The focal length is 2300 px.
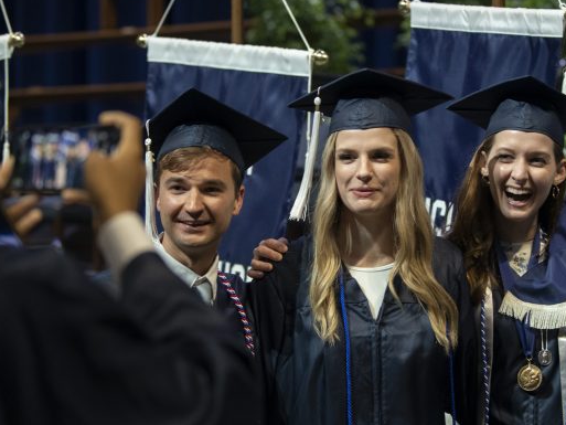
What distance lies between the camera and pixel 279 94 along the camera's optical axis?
8.67 meters

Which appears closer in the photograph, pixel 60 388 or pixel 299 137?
pixel 60 388

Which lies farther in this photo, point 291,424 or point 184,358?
point 291,424

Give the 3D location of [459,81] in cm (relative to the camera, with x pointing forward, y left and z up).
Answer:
(844, -65, 48)

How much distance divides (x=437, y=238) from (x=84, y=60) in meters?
15.4

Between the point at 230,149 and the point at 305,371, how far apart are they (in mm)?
718

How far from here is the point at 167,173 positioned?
659cm

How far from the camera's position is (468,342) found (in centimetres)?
659

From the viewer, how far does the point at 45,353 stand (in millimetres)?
2865

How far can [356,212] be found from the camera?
6652mm

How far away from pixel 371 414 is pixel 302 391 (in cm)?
23

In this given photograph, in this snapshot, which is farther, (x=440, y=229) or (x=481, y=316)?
(x=440, y=229)

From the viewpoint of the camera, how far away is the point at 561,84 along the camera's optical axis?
838 cm

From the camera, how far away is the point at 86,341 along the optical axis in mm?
2888

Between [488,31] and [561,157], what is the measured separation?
137 centimetres

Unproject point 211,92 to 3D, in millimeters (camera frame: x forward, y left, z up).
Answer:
(8868, 276, 463)

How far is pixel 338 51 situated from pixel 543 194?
942 cm

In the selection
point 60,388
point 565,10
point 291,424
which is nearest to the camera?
point 60,388

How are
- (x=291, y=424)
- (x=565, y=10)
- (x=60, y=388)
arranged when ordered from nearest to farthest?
(x=60, y=388), (x=291, y=424), (x=565, y=10)

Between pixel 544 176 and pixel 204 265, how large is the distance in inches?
44.8

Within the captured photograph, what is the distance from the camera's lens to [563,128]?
24.0 feet

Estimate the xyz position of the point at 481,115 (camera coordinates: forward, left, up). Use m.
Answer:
(7.47, -0.64, 0.31)

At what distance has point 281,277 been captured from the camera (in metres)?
6.68
